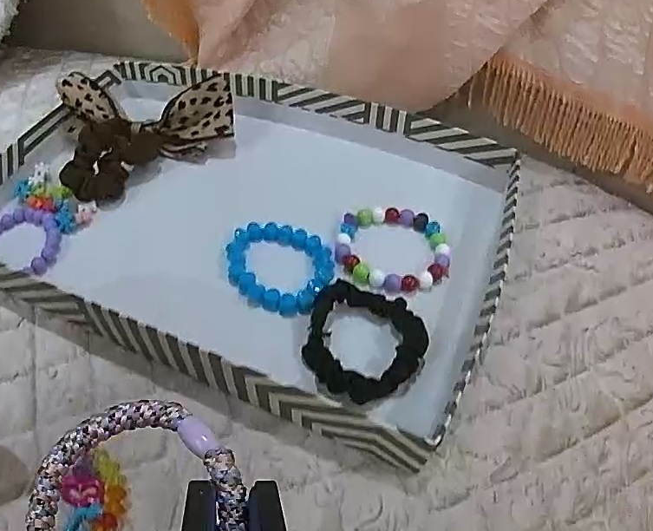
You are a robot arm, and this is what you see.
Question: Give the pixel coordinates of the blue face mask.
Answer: I can't answer that: there isn't a blue face mask in the photo.

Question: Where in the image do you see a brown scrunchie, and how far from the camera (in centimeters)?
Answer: (99, 168), 33.5 centimetres

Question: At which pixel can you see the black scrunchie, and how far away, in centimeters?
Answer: (368, 346), 27.1 centimetres

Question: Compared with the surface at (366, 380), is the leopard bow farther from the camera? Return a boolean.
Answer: true

